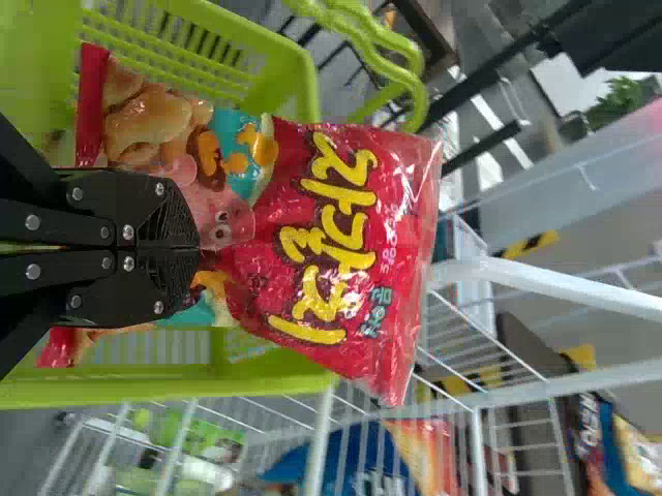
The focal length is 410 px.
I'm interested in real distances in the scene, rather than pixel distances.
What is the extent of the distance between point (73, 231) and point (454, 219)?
191.7cm

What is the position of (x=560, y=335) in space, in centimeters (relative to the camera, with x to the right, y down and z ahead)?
(87.8, 35.2, 158.3)

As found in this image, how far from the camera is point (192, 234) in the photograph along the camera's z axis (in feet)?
0.551

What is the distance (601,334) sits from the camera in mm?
1477

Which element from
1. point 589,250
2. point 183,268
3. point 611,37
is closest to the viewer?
point 183,268

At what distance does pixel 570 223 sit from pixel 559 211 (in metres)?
0.083

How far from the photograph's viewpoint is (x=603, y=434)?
1.166 meters

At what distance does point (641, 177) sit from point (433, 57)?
109.5cm

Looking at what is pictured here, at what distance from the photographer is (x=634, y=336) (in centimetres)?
140.0

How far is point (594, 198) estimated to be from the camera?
1.782 metres

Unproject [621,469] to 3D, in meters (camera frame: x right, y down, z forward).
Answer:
(0.783, 0.617, 1.109)

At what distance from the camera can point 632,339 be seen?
140.0cm

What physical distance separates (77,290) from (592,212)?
6.741 ft

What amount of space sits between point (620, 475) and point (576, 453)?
0.436 feet

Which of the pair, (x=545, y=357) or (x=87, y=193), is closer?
(x=87, y=193)

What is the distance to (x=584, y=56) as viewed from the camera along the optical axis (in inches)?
57.25

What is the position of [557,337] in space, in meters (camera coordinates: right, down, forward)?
(0.870, 0.362, 1.591)

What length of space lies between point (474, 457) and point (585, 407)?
36.36 inches

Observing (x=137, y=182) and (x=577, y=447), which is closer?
(x=137, y=182)

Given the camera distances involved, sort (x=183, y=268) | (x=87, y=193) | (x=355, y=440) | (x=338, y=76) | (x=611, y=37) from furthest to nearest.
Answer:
(x=338, y=76)
(x=611, y=37)
(x=355, y=440)
(x=183, y=268)
(x=87, y=193)

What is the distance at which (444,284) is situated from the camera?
33.6 cm

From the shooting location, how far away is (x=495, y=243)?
83.09 inches

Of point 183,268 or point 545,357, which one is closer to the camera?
point 183,268
